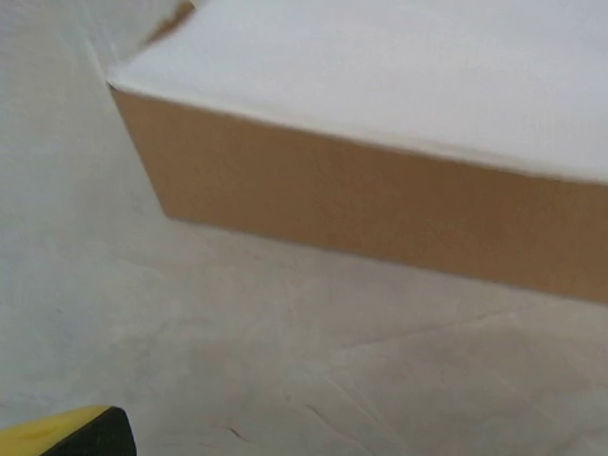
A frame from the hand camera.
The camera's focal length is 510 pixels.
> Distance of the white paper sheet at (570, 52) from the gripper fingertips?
around 5.1 inches
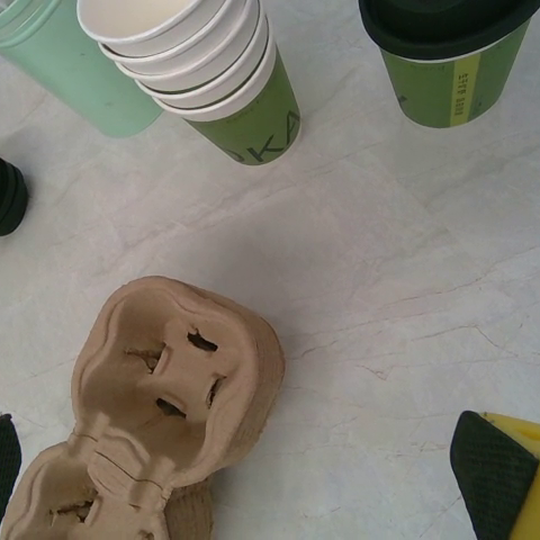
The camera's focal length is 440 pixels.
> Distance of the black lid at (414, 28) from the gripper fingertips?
around 8.4 inches
